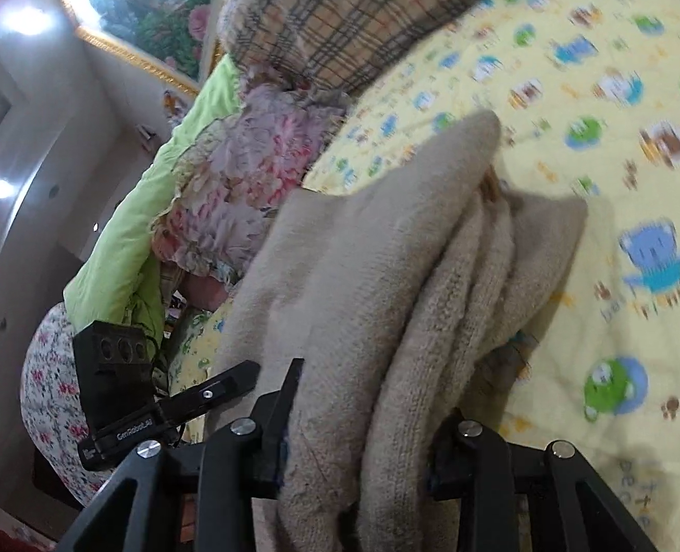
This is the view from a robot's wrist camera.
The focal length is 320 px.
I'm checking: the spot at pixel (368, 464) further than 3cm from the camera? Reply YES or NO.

YES

